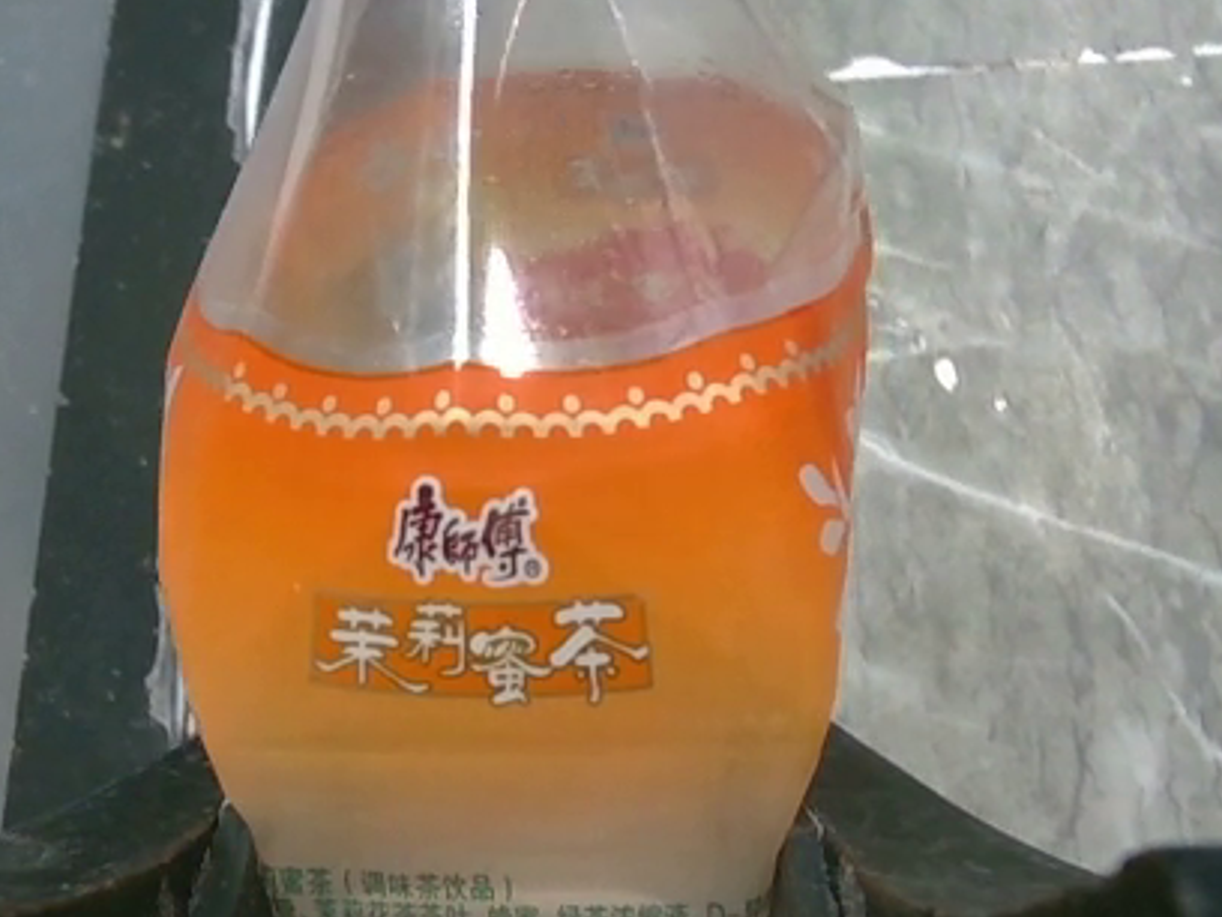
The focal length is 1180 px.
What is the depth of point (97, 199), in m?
0.358
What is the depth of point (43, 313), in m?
0.355
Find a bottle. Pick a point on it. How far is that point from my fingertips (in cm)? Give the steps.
Where the fingertips would meet: pixel (546, 650), depth ~ 14.9 cm
Bottle: pixel (516, 367), depth ~ 7.9 cm
Ahead = object depth - fingertip depth = 7.9 - 14.9 = -7.0 cm
Right of the fingertips ~ 0.1 cm
Down from the fingertips ~ -2.8 cm
Distance = sqrt(ahead**2 + right**2 + down**2) = sqrt((-7.0)**2 + 0.1**2 + (-2.8)**2) = 7.5 cm
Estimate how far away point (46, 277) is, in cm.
35.8
